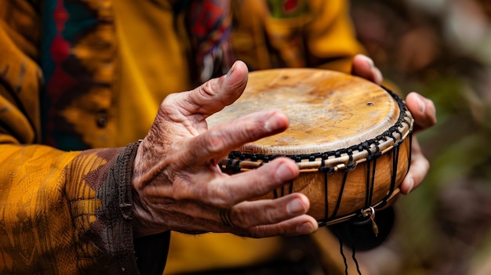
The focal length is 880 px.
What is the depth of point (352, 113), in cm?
89.6
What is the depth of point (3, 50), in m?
1.007
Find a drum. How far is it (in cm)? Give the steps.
Pixel: (328, 139)
Endpoints: (238, 99), (406, 171)
Span in the image = sqrt((406 - 238)**2 + (171 - 99)**2) = 183 px
Real span ~ 18.0 cm
Distance = focal length * real span / span in the image = 880 * 18.0 / 183 = 86.6 cm
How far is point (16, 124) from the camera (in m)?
1.030
